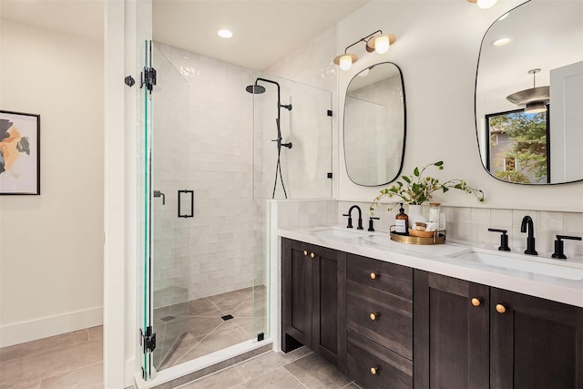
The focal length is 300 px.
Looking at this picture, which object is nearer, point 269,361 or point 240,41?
point 269,361

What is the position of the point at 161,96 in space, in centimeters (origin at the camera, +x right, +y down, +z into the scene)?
(-87, -66, 201)

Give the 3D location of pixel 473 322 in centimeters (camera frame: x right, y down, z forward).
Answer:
(73, 51, 120)

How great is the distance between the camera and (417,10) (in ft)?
6.86

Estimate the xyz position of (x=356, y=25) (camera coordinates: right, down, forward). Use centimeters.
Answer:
(56, -145, 256)

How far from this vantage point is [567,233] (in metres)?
1.43

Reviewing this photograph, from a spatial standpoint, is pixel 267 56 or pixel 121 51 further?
pixel 267 56

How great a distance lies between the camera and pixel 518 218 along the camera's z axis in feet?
5.21

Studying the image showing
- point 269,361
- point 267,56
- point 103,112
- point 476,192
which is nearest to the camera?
point 476,192

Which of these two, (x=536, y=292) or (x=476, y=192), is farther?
(x=476, y=192)

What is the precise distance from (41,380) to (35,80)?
7.67ft

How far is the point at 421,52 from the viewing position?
206 centimetres

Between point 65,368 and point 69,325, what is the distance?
700 millimetres

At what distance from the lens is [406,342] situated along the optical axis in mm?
1452

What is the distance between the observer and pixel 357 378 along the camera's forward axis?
1.71 m

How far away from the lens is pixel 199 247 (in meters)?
3.27

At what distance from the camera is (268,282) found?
236cm

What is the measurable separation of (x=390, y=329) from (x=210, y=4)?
2.69 meters

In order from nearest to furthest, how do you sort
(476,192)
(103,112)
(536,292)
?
(536,292) → (476,192) → (103,112)

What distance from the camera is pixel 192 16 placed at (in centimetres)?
261

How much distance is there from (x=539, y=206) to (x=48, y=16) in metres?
3.65

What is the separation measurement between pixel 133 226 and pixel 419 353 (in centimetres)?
181

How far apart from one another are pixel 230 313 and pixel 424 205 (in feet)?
6.63
